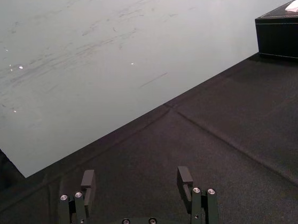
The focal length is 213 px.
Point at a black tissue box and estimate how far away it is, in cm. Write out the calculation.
Position in the image: (279, 37)
Edges: (276, 8), (276, 56)
Span in the image = 56 - 8 = 48 px
Real span ≈ 11.3 cm
Depth = focal length × real span / span in the image = 213 × 11.3 / 48 = 50.1 cm
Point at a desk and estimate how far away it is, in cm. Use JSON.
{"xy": [234, 101], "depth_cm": 44.9}
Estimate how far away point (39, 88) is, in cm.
64.0
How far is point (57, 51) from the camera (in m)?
0.625
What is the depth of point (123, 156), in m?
0.466
